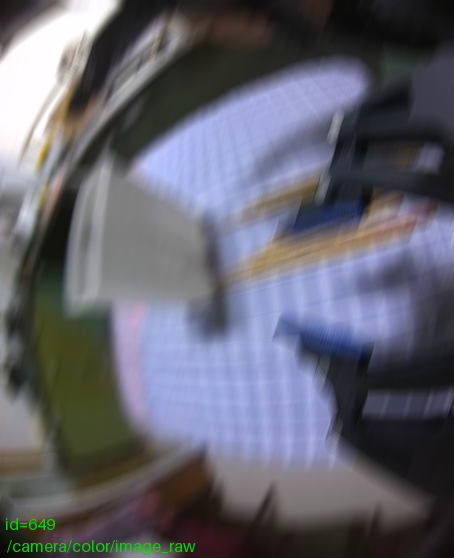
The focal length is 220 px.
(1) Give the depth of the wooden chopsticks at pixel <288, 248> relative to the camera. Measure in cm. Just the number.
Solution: 23.0
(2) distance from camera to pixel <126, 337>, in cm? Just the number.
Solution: 36.7
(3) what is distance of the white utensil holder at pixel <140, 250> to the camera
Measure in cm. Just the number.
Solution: 18.4
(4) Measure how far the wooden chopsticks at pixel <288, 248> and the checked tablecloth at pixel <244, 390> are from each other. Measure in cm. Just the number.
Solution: 17.5
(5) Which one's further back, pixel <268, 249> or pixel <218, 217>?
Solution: pixel <218, 217>
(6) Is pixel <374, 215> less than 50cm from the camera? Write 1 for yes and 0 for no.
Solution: 1
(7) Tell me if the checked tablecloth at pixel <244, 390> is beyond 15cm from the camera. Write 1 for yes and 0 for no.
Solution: 1
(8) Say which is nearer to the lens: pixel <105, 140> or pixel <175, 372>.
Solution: pixel <175, 372>
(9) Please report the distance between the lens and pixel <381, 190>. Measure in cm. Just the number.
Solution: 4.8
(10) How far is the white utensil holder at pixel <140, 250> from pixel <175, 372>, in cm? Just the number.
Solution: 19.9
